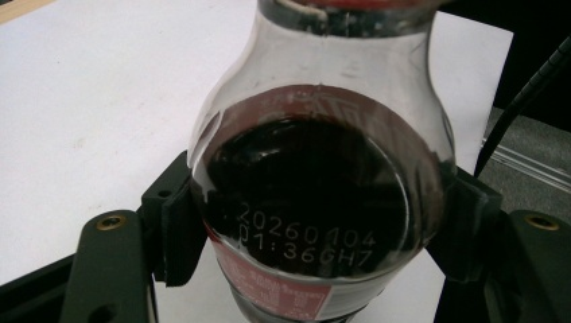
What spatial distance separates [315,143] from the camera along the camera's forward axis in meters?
0.063

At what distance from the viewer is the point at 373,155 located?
2.46 inches

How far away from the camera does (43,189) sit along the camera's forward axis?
0.684 feet

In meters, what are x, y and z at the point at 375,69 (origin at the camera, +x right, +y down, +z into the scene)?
(0.019, -0.019, 0.061)

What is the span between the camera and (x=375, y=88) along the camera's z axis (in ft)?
0.204

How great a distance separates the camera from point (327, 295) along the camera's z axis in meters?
0.073

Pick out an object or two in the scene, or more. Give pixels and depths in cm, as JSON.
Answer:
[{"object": "small cola bottle", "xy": [317, 195], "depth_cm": 6.3}]

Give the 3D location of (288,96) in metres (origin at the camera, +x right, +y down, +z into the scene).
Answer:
(0.001, -0.014, 0.064)

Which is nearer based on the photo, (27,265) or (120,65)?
(27,265)

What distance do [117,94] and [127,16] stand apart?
13.9 centimetres

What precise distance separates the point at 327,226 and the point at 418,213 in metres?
0.022

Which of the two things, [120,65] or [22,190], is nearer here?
[22,190]

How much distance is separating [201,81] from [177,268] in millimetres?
236

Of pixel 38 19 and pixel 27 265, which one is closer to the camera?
pixel 27 265

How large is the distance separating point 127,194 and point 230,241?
0.169m

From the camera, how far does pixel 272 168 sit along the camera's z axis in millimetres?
64

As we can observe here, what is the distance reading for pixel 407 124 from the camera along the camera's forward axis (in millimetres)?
66

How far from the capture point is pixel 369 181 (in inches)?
2.48
